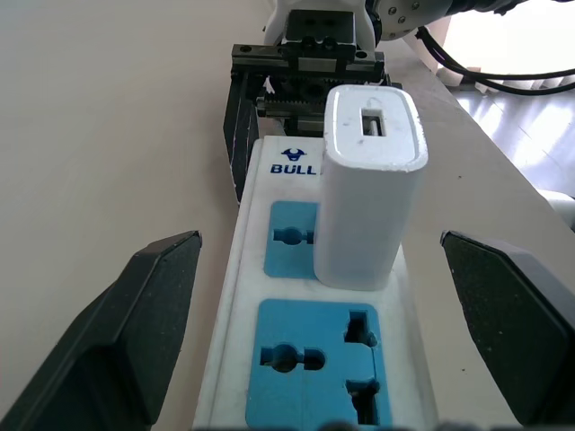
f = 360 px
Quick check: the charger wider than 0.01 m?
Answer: Yes
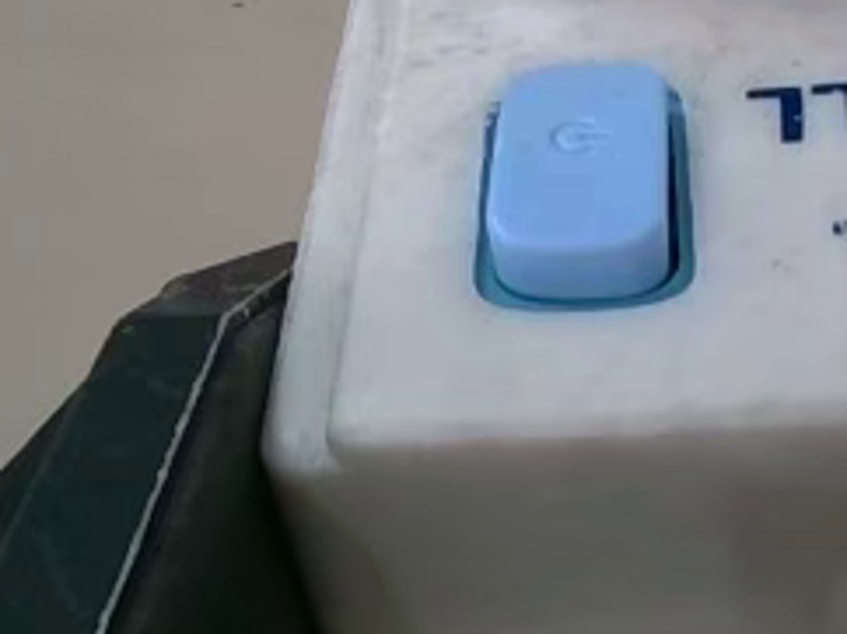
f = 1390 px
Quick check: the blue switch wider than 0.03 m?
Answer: No
